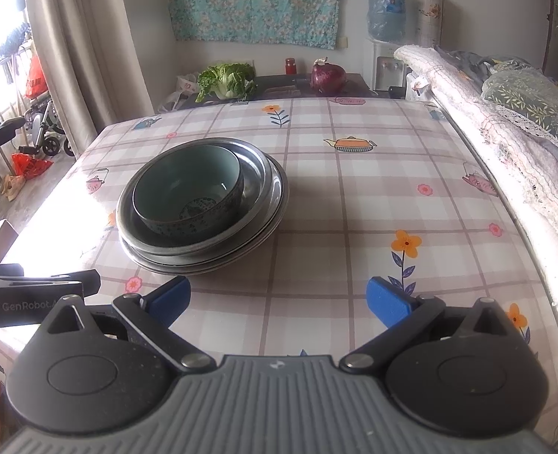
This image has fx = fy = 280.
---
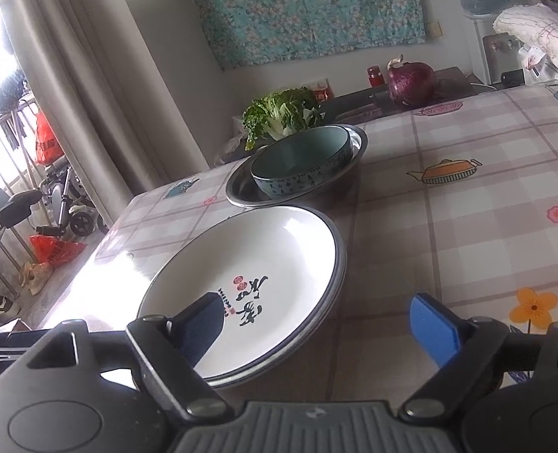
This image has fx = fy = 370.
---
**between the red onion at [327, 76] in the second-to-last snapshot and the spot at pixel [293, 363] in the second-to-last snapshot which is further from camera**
red onion at [327, 76] in the second-to-last snapshot

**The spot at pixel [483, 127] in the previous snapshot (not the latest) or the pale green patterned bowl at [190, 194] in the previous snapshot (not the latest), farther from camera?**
spot at pixel [483, 127] in the previous snapshot (not the latest)

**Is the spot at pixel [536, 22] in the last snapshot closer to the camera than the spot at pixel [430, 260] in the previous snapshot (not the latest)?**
No.

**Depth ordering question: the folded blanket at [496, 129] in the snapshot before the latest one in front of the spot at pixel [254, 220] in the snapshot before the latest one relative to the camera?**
No.

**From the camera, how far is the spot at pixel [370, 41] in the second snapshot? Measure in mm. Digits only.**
1816

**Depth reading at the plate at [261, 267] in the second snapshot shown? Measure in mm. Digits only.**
327

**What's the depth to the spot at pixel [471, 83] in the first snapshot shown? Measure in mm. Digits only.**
461

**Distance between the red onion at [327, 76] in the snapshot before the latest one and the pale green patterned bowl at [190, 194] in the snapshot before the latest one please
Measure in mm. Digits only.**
497

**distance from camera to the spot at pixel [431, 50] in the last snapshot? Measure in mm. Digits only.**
1760

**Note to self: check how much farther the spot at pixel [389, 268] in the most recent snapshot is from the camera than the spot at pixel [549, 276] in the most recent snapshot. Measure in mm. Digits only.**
80

